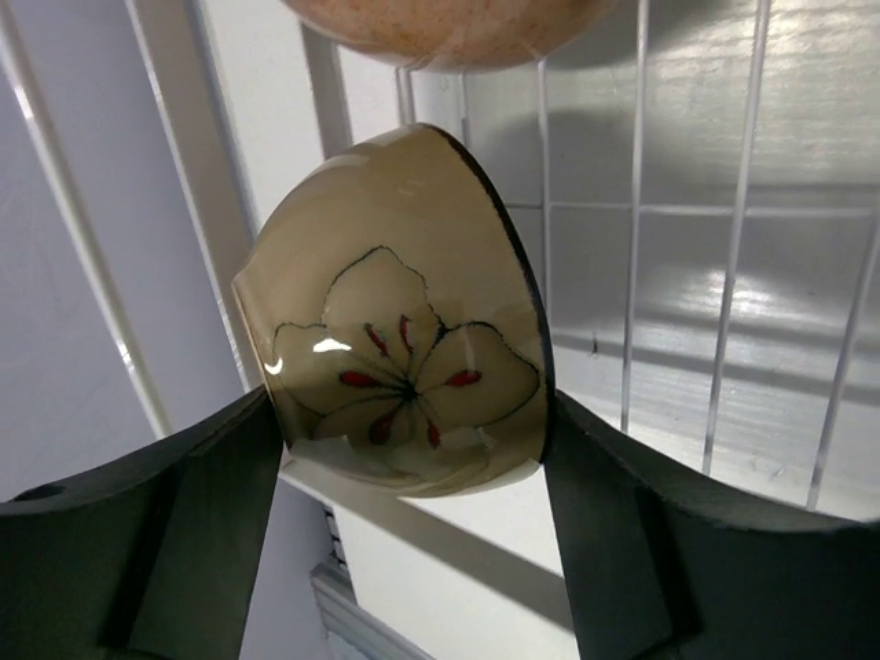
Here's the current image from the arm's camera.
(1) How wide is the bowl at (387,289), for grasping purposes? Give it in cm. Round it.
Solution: 7 cm
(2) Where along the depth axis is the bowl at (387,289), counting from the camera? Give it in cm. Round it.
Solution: 11 cm
